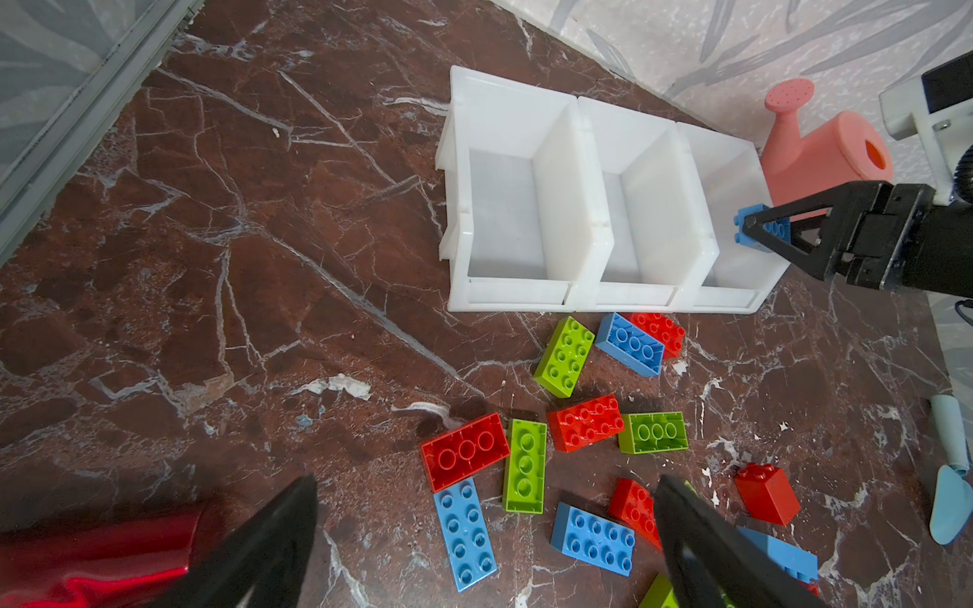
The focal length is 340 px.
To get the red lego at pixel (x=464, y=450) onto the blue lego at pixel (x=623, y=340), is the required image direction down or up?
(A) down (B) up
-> (B)
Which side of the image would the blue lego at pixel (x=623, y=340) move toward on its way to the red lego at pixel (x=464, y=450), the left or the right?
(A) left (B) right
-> (A)
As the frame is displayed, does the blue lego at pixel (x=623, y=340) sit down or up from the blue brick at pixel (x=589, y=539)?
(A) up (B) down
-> (A)
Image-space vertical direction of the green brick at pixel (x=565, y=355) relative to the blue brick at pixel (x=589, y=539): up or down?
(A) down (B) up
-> (B)
